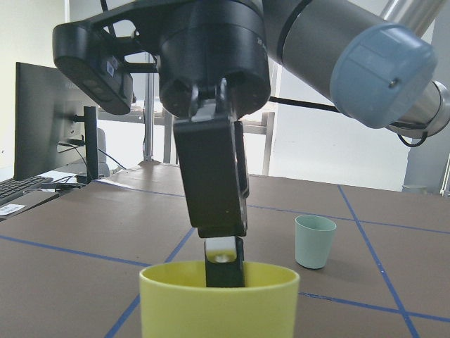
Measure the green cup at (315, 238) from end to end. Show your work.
Real size ≈ 10.1 cm
Opposite edges: (315, 215), (315, 268)
Apparent size = 268 - 215 = 53 px
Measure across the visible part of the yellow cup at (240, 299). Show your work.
Real size ≈ 7.3 cm
Opposite edges: (140, 299), (296, 299)
Apparent size = 296 - 140 = 156 px
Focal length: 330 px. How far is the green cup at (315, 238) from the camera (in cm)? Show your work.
Distance from the camera = focal length × real size / apparent size = 330 × 10.1 / 53 = 62.9 cm
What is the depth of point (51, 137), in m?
0.991
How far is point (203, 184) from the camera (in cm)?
17.2
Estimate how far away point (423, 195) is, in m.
1.217
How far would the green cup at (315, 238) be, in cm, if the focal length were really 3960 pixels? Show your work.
Distance from the camera = focal length × real size / apparent size = 3960 × 10.1 / 53 = 754.6 cm
